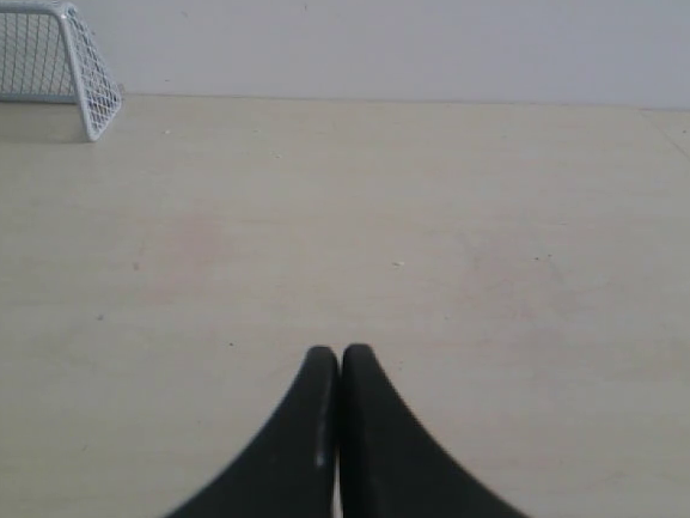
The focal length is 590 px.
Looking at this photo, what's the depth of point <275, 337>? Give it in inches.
14.2
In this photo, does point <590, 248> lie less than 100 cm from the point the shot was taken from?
Yes.
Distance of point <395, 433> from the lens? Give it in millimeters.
85
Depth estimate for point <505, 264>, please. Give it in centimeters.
42.9
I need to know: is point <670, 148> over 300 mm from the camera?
Yes.
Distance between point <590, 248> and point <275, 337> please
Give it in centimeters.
25.2
